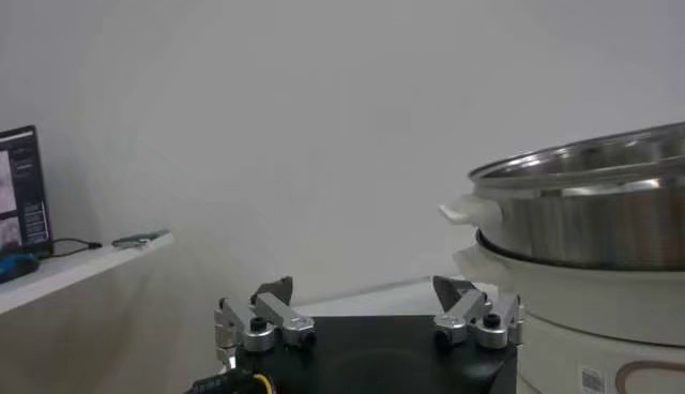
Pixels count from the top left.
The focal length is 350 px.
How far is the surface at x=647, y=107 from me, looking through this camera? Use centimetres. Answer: 62.4 centimetres
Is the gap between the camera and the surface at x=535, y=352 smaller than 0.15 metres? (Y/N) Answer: N
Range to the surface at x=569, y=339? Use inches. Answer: 11.3 inches
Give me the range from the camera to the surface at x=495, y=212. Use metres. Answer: 0.322 metres
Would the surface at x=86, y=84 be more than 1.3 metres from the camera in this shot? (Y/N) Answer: N
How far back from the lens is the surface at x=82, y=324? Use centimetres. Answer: 78.2 centimetres
